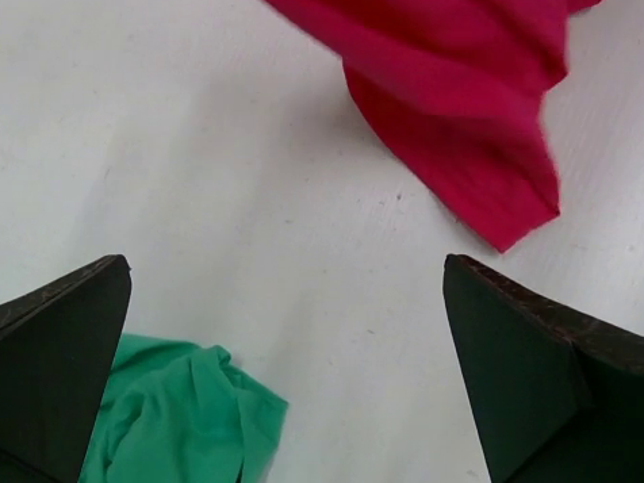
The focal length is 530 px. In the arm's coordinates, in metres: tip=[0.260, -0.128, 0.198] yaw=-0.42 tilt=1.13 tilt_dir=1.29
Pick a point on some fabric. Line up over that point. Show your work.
Fabric: pixel (475, 62)
Spot straight below the gripper: (381, 299)
Gap right in the picture ≈ 0.061 m
Gap up in the picture ≈ 0.113 m
Picture right, in the arm's axes = (cos(yaw), sin(yaw)) = (cos(-0.42), sin(-0.42)) = (0.913, -0.408)
Picture up, in the arm's axes = (-sin(yaw), cos(yaw)) = (0.408, 0.913)
Move = gap right · picture right + gap up · picture up = 0.061 · (0.913, -0.408) + 0.113 · (0.408, 0.913) = (0.102, 0.078) m
New position = tip + move = (0.260, -0.128) + (0.102, 0.078) = (0.362, -0.050) m
Distance to move = √(0.102² + 0.078²) = 0.128 m
Already lined up (within 0.02 m)? 0.128 ≥ 0.02, so no
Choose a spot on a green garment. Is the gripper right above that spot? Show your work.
Green garment: pixel (186, 434)
Spot straight below the gripper: (381, 299)
Gap right in the picture ≈ -0.112 m
Gap up in the picture ≈ -0.078 m
Picture right, in the arm's axes = (cos(yaw), sin(yaw)) = (cos(-0.42), sin(-0.42)) = (0.913, -0.408)
Picture up, in the arm's axes = (-sin(yaw), cos(yaw)) = (0.408, 0.913)
Move = gap right · picture right + gap up · picture up = -0.112 · (0.913, -0.408) + (-0.078) · (0.408, 0.913) = (-0.134, -0.026) m
New position = tip + move = (0.260, -0.128) + (-0.134, -0.026) = (0.126, -0.154) m
Distance to move = √((-0.134)² + (-0.026)²) = 0.136 m
Lined up (within 0.02 m)? 0.136 ≥ 0.02, so no
